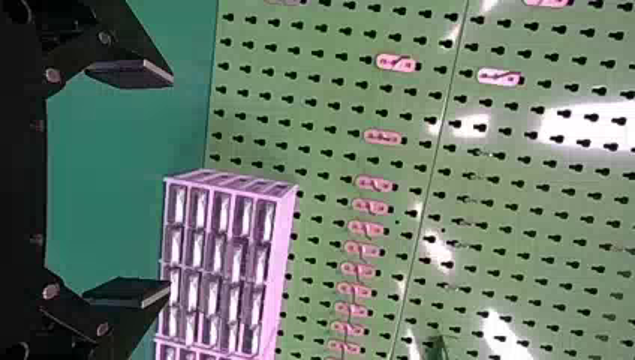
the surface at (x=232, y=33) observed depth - 67.7 cm
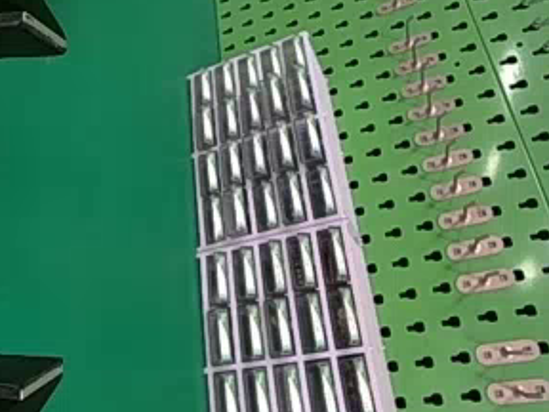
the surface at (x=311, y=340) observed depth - 51.0 cm
